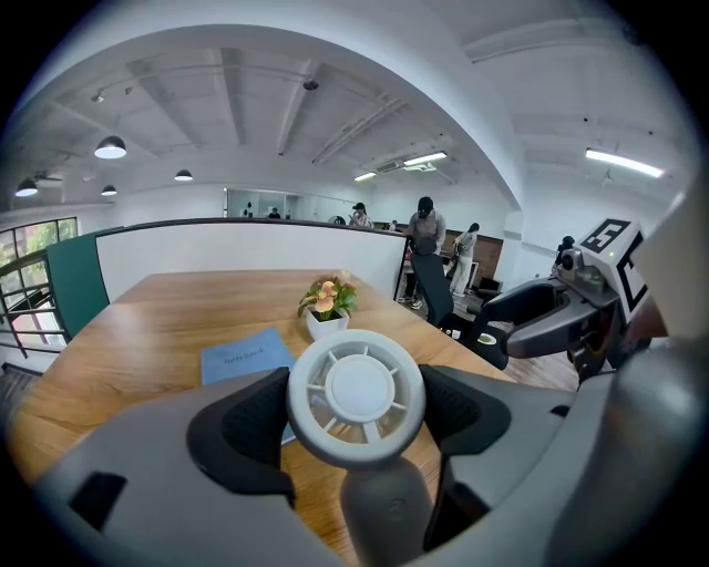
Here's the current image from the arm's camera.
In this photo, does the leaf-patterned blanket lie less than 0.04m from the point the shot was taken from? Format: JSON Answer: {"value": null}
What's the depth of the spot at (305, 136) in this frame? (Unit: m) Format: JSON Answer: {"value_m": 3.7}
